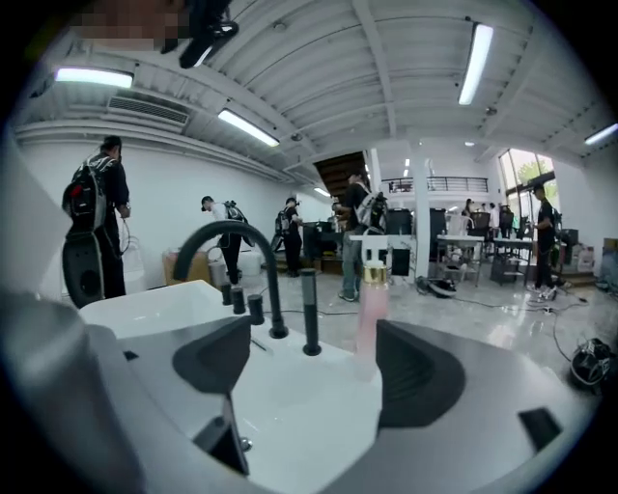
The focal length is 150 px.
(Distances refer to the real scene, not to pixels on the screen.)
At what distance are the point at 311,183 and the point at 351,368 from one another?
195.44 inches

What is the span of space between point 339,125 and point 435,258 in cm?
318.1

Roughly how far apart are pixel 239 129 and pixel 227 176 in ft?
3.565

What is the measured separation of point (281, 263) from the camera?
3.485 meters

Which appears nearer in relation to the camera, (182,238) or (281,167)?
(182,238)

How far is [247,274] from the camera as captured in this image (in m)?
2.973

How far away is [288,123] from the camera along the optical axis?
212.3cm

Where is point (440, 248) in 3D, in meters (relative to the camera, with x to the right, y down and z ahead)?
(2.410, 0.060, 2.181)

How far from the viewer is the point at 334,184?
4.098 metres

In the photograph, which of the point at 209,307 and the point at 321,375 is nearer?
the point at 321,375

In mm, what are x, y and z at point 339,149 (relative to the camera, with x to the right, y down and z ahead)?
(593, -2067, 2747)

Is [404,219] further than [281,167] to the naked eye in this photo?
No

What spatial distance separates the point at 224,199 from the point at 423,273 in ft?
14.120

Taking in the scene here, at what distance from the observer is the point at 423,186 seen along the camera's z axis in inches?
83.46

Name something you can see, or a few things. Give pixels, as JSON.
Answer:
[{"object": "bottle", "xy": [371, 313]}]

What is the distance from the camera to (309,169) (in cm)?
375.0

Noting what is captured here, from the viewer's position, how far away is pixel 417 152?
2093 mm

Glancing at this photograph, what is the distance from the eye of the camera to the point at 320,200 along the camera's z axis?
533.3 centimetres
